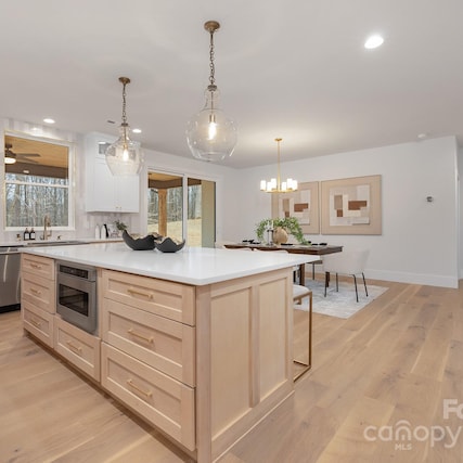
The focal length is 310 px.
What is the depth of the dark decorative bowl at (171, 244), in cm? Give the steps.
Edge pixels: (155, 245), (184, 245)
True span ~ 22.4 cm
Span in the image = 184 - 155 = 29 px
Depth = focal length * true span / span in the image = 310 * 22.4 / 29 = 239.4 cm
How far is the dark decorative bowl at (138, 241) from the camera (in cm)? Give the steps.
Edge pixels: (122, 238), (155, 244)
True span ~ 27.6 cm
Span in the image = sqrt((155 - 122)**2 + (244 - 238)**2) = 34 px
Depth = focal length * true span / span in the image = 310 * 27.6 / 34 = 251.6 cm
